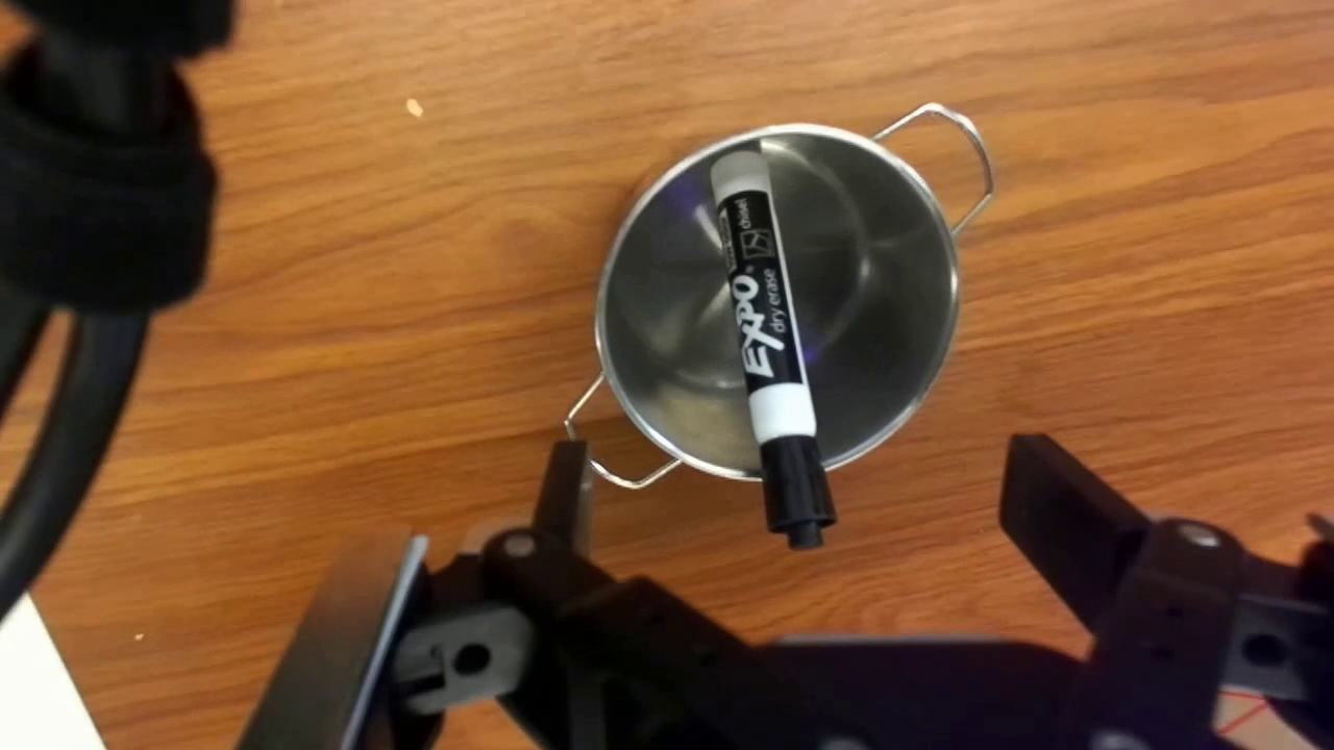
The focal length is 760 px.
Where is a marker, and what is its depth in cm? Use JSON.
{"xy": [798, 503], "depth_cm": 19.9}
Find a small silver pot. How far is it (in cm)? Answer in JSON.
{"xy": [872, 264], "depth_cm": 25.2}
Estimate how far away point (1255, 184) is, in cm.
26.8
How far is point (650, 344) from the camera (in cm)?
25.3
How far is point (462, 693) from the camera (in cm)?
11.1
